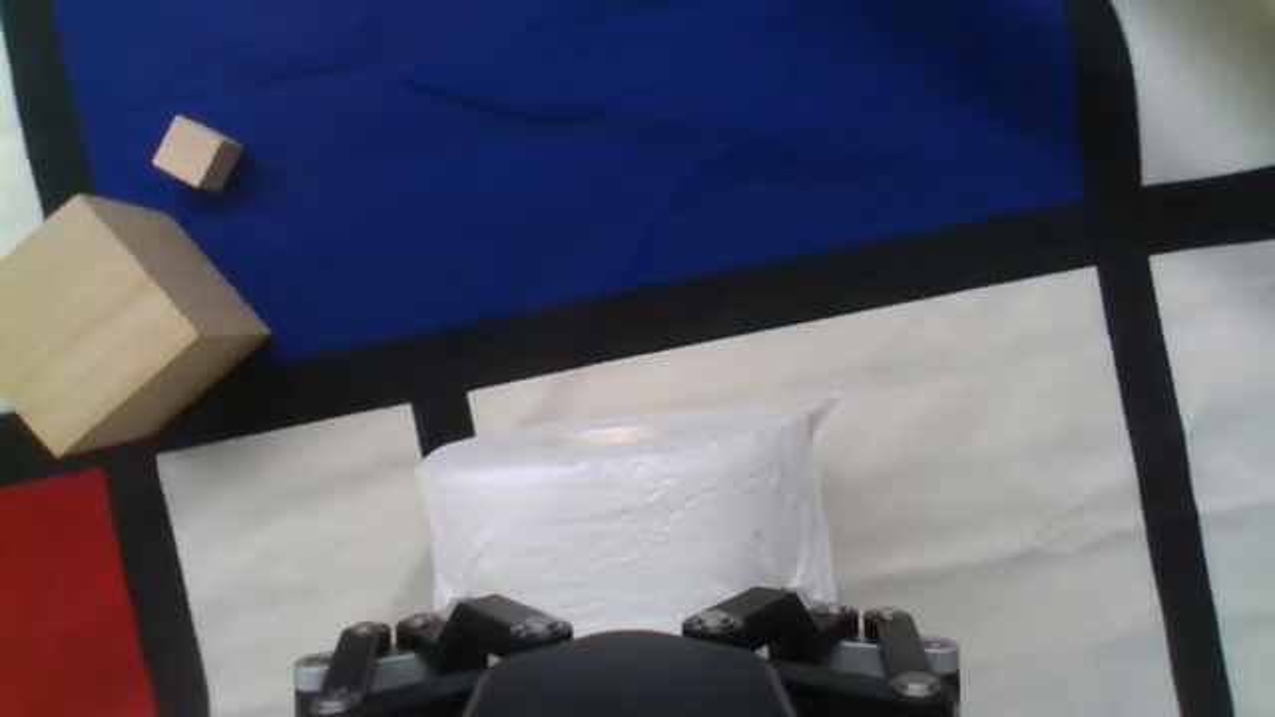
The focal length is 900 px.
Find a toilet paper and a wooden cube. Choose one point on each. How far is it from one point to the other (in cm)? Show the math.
Toilet paper: pixel (612, 518), depth ≈ 23.6 cm
Wooden cube: pixel (196, 156), depth ≈ 32.2 cm
Difference in the image plane ≈ 18.9 cm
Depth difference = 32.2 - 23.6 = 8.6 cm
Straight-line distance = sqrt(difference in the image plane^2 + depth difference^2) = sqrt(18.9^2 + 8.6^2) = 20.8 cm
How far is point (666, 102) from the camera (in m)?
0.342
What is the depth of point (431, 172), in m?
0.342
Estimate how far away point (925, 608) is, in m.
0.345
